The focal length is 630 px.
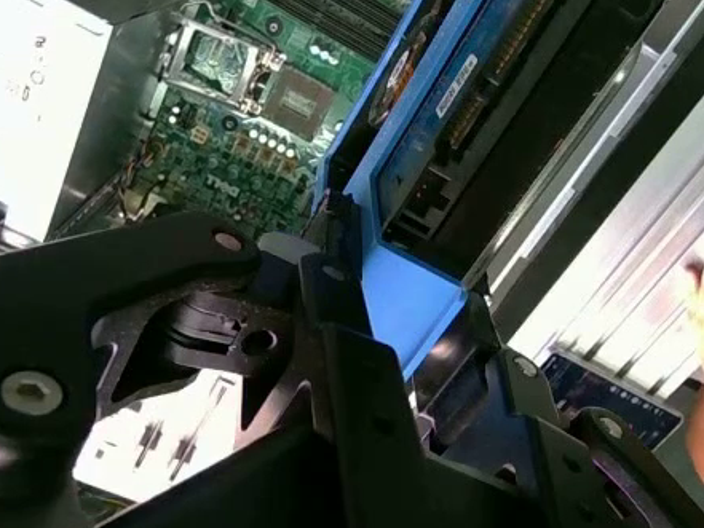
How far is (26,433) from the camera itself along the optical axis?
0.06 m

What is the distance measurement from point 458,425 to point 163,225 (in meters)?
0.07

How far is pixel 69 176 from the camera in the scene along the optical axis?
0.35 m

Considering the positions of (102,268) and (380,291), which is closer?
(102,268)

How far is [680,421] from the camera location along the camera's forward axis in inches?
23.05

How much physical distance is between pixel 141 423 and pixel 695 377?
0.54 meters

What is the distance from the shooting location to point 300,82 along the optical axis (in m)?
0.45

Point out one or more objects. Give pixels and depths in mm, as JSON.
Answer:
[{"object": "disk", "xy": [490, 101], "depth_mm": 132}]

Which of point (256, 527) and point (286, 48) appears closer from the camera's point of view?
point (256, 527)

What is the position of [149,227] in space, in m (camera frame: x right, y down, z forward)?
(-0.032, -0.006, 0.102)

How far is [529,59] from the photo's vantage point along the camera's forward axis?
0.13m

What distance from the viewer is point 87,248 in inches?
3.55

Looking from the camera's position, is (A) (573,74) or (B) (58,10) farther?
(B) (58,10)

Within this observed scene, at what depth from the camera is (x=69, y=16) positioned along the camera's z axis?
302 millimetres

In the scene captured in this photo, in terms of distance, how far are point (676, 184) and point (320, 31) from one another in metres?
0.30

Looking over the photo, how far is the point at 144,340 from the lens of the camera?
9.9 centimetres

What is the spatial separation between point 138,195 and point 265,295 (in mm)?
405

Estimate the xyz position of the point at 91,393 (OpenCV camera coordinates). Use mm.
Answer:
(-29, 14, 70)
